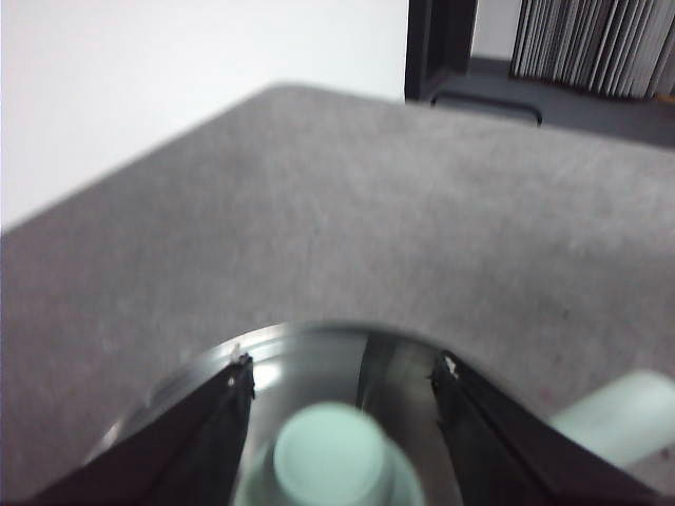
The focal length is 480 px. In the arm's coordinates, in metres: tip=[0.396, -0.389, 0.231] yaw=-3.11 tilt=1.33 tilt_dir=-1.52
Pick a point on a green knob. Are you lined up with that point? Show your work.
Green knob: at (329, 455)
Going straight down, the gripper lands at: (352, 398)
Error right in the image ≈ -0.006 m
Error up in the image ≈ -0.018 m
Image right, in the arm's axes = (cos(yaw), sin(yaw)) = (cos(-3.11), sin(-3.11)) = (-1.000, -0.032)
Image up, in the arm's axes = (-sin(yaw), cos(yaw)) = (0.032, -1.000)
Move = error right · image right + error up · image up = -0.006 · (-1.000, -0.032) + (-0.018) · (0.032, -1.000) = (0.005, 0.018) m
Target = tip + move = (0.396, -0.389) + (0.005, 0.018) = (0.401, -0.371) m
Length of the move = √(0.005² + 0.018²) = 0.019 m
Lined up (within 0.02 m)? 0.019 < 0.02, so yes
